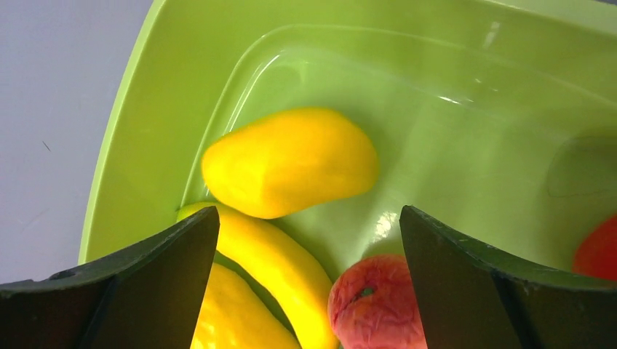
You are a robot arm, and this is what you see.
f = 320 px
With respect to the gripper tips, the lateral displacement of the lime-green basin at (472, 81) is 8.7 cm right.
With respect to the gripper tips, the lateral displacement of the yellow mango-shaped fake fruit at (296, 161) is 0.7 cm left.
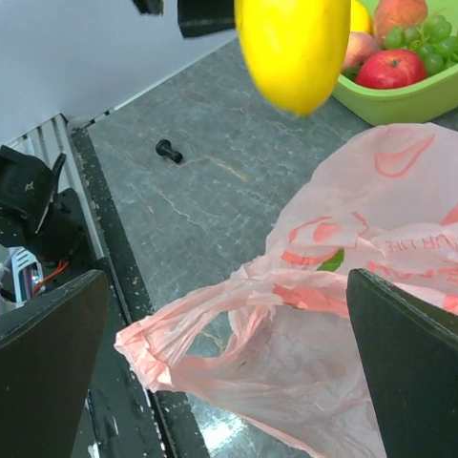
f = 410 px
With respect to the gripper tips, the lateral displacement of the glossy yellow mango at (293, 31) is 2.8 cm right.
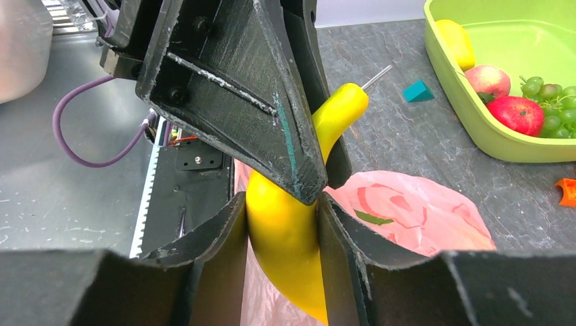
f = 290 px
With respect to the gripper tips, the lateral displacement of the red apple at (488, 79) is 28.5 cm right.
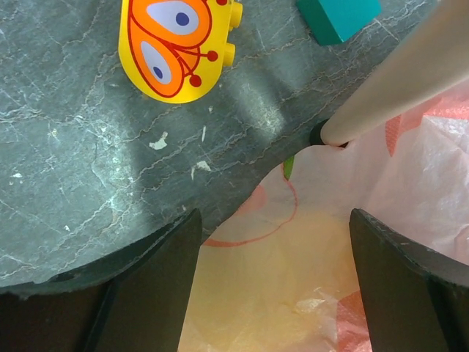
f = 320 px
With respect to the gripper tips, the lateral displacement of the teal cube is 2.7 cm right.
